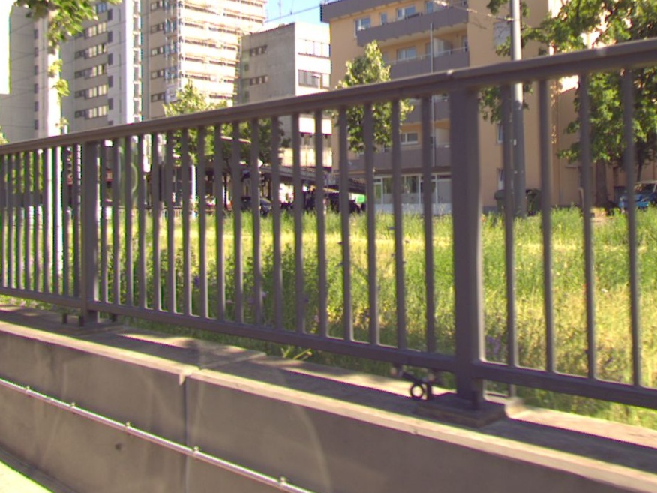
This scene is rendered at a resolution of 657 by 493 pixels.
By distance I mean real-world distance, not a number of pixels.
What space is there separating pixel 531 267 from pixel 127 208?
4035 mm

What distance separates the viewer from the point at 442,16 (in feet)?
145

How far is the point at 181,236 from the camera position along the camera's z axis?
75.6 ft

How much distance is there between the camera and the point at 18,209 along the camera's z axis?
15.2 ft

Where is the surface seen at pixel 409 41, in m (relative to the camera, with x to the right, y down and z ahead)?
(5.39, -13.04, 47.90)

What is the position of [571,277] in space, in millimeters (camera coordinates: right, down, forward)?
(2167, 272, 6531)

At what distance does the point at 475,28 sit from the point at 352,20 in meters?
12.5

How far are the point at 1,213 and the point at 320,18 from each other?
5193 centimetres

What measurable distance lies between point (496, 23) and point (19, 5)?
3710cm

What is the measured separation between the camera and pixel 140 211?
11.7 ft

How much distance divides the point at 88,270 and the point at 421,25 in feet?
135

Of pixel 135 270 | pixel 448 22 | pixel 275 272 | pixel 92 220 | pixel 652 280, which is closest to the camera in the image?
pixel 92 220

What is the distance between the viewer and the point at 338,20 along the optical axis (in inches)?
2098

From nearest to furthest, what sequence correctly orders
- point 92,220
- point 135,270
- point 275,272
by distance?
point 92,220 → point 135,270 → point 275,272

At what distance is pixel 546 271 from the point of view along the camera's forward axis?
6.25m

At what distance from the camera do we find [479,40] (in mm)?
42355

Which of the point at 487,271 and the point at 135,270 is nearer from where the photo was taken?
the point at 487,271

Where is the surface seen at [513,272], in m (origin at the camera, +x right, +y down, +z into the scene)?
(1.67, 0.23, 6.61)

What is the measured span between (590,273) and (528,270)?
1115mm

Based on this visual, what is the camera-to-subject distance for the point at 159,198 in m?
3.46

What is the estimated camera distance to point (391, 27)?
156ft
